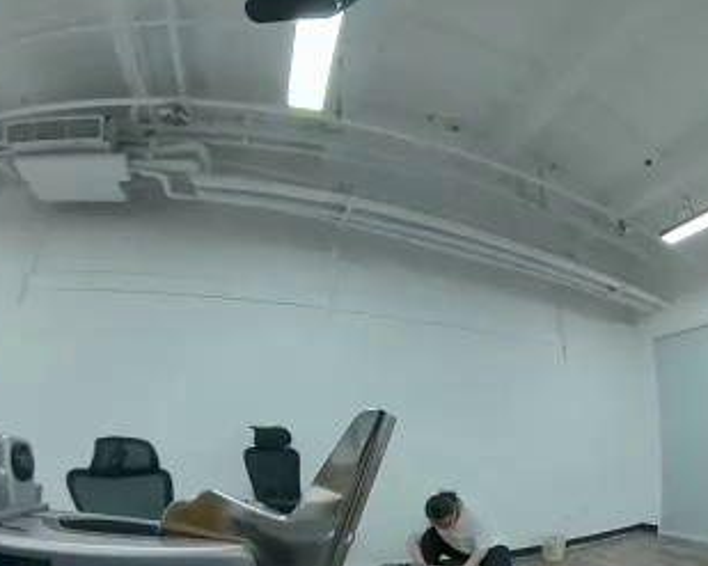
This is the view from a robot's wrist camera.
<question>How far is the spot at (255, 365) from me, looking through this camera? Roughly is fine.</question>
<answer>2.6 meters</answer>
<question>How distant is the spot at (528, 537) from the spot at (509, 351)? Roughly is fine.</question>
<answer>1.9 meters</answer>
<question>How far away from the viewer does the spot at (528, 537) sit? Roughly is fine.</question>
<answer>2.4 meters</answer>
